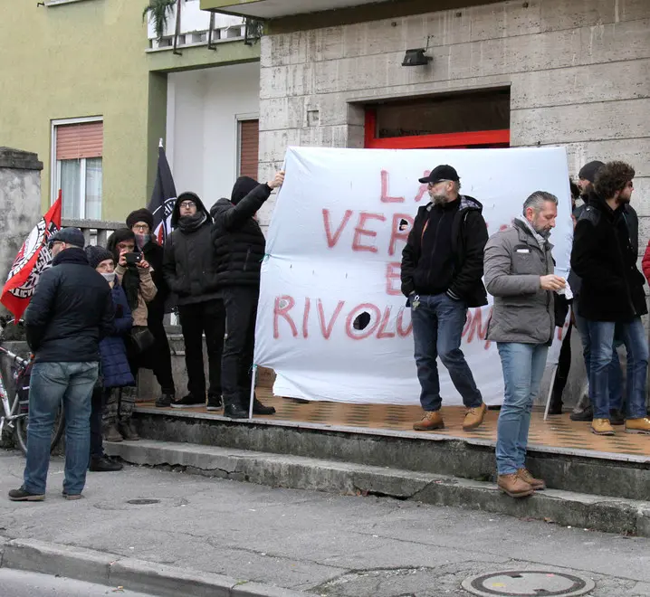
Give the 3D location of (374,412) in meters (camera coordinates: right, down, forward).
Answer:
(0.42, 0.97, 10.66)

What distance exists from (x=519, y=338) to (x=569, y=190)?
2.07m

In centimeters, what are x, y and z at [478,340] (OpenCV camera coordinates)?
(119, 33, 972)

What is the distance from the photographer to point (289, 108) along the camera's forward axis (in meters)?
13.4

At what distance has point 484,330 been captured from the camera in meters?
9.71

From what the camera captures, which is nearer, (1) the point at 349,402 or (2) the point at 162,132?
(1) the point at 349,402

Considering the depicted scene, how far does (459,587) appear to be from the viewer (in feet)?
21.0

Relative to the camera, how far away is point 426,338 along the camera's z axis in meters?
9.24

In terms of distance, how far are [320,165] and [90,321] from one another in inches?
85.7

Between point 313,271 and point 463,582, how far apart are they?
379 centimetres

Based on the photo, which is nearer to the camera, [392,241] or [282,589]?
[282,589]

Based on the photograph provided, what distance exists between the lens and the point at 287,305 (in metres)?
9.77

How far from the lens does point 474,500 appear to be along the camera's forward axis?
828 cm

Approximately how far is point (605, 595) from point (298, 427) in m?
3.91

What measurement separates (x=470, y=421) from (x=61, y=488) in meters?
3.12

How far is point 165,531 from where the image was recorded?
788 centimetres

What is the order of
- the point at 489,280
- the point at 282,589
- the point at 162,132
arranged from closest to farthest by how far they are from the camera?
the point at 282,589, the point at 489,280, the point at 162,132

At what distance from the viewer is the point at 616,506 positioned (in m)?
7.59

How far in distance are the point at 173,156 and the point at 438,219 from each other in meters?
8.97

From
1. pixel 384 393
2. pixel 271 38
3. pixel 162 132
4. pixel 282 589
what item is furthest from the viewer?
pixel 162 132

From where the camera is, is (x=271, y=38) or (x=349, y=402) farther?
(x=271, y=38)

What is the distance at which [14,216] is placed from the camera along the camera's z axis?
1205 cm

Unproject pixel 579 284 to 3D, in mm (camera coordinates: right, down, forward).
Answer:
(1971, -109, 9672)
